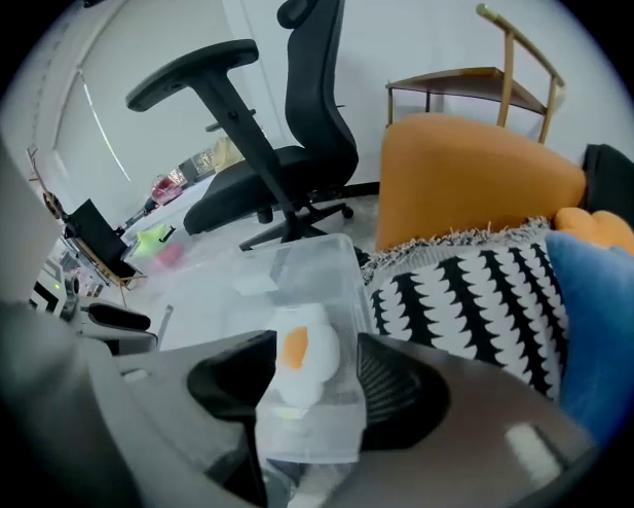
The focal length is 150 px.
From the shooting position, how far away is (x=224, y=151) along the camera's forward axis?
2.673 ft

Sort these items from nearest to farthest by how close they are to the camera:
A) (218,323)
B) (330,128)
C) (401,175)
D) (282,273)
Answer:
1. (401,175)
2. (330,128)
3. (282,273)
4. (218,323)

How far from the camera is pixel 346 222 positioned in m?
0.90

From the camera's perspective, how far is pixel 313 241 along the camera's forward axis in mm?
375

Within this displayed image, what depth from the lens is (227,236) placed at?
1117 mm

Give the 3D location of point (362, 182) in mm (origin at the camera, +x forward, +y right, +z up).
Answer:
(954, 295, 468)

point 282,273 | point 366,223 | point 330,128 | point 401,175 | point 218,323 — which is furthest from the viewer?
point 366,223

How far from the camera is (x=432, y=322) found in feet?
0.47

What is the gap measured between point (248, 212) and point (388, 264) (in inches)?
14.01

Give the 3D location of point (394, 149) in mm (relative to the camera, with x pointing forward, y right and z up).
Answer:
(140, 82, 112)

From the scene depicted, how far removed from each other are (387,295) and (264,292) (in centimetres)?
42.1

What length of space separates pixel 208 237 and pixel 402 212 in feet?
4.81

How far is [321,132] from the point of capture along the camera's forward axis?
37.7cm

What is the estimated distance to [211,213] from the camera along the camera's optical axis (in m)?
0.35

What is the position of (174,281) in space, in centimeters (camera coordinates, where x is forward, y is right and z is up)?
(43.5, -50.7, -9.4)

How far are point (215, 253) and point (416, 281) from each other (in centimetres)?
120.6

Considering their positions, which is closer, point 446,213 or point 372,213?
point 446,213

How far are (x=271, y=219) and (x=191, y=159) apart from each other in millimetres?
1227

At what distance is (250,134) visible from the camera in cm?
22.5

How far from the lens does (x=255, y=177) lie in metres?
0.34

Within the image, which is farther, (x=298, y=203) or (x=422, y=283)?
(x=298, y=203)

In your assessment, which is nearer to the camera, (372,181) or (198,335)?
(198,335)

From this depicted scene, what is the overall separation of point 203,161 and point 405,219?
1653 millimetres
